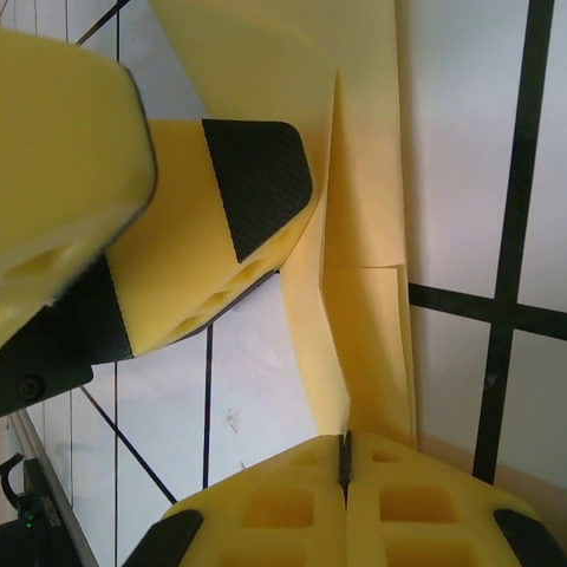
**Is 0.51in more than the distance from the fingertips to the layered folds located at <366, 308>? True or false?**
False.

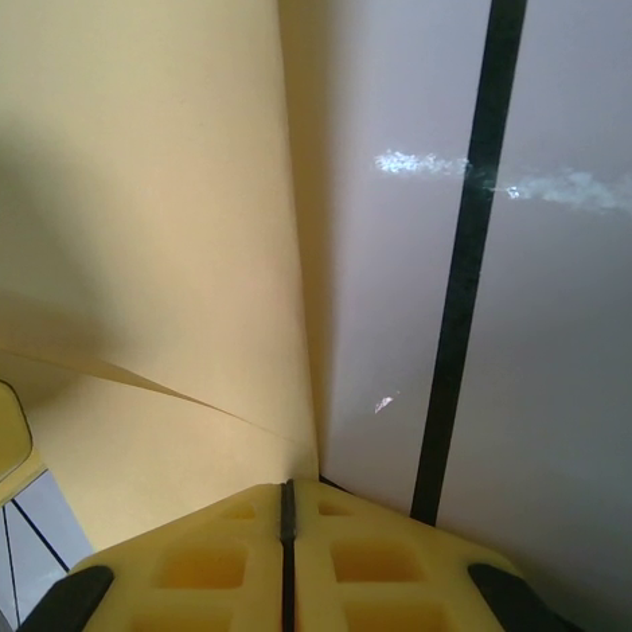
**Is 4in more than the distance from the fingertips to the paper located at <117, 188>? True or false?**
True.

